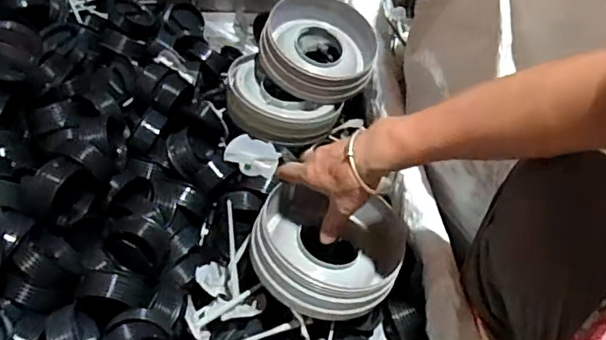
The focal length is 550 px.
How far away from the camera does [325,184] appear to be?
0.529 meters

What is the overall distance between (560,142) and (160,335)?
39.4 cm

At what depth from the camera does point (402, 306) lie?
2.016ft

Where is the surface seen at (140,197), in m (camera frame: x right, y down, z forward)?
(-0.181, 0.030, 0.638)

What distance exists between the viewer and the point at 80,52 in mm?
809

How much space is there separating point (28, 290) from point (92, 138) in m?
0.178

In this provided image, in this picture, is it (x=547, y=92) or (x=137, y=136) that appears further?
(x=137, y=136)

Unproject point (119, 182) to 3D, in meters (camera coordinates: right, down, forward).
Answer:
(-0.216, 0.015, 0.671)

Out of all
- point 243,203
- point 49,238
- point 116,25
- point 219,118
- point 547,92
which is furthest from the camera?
point 116,25

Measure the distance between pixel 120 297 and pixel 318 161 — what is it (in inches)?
9.22

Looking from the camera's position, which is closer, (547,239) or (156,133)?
(547,239)

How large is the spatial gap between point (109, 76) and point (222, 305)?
1.219 feet

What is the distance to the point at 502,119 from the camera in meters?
0.401

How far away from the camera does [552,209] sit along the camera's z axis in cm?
46.2

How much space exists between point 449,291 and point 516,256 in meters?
0.112

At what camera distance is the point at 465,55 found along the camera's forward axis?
58.9cm

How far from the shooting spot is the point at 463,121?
425 millimetres

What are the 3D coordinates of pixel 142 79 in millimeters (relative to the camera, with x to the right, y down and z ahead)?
(-217, -124, 767)

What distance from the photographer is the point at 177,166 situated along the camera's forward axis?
703 mm

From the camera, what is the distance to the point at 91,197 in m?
0.623

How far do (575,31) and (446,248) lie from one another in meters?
0.262

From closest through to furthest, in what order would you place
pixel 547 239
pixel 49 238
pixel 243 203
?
1. pixel 547 239
2. pixel 49 238
3. pixel 243 203

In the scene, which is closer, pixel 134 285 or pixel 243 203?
pixel 134 285
